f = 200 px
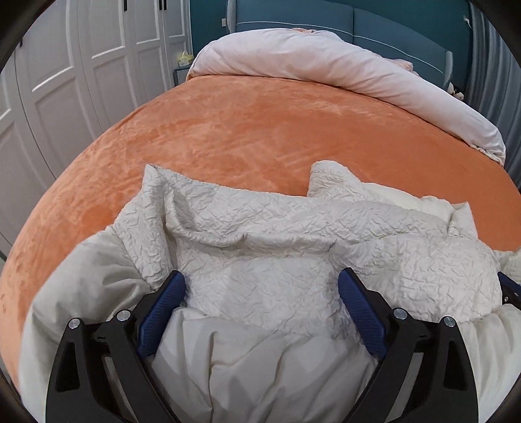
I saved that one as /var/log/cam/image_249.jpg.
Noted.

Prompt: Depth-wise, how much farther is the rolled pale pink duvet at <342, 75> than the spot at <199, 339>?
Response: by 48.3 cm

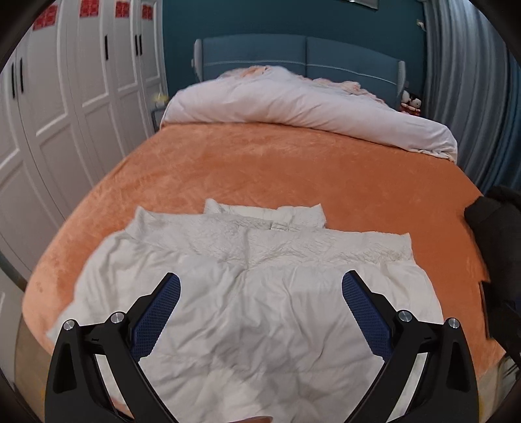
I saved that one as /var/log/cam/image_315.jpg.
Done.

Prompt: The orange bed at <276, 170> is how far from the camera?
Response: 56.1 cm, roughly.

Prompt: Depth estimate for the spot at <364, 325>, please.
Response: It's 7.5 cm away.

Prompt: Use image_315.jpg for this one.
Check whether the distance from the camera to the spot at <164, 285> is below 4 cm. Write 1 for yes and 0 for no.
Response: 0

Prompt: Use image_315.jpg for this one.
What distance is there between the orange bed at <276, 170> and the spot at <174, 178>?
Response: My estimate is 29.4 cm.

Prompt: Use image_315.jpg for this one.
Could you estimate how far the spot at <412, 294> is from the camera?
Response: Looks like 19.4 cm.

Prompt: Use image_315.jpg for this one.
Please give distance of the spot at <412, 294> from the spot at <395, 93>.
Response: They're about 191.1 cm apart.

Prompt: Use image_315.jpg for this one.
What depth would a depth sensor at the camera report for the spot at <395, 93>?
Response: Approximately 124.4 cm.

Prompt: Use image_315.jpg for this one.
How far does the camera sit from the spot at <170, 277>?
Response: Estimated at 9.7 cm.

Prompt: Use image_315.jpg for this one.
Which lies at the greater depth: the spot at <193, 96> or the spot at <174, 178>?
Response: The more distant is the spot at <193, 96>.

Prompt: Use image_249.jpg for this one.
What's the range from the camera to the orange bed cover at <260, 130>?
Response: 32.1 cm, roughly.

